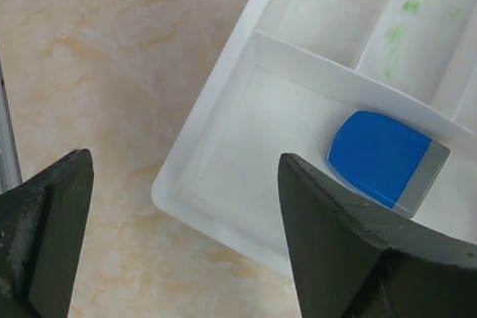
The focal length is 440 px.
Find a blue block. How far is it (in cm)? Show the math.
Position in the image: (384, 161)
Edge pixels: (337, 133), (430, 185)
Span in the image = sqrt((430 - 337)^2 + (185 - 133)^2) = 107 px
Real span ≈ 5.3 cm
Depth = focal length * real span / span in the image = 440 * 5.3 / 107 = 21.8 cm
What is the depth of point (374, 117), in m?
0.233
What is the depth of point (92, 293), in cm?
45.8
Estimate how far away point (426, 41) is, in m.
0.255
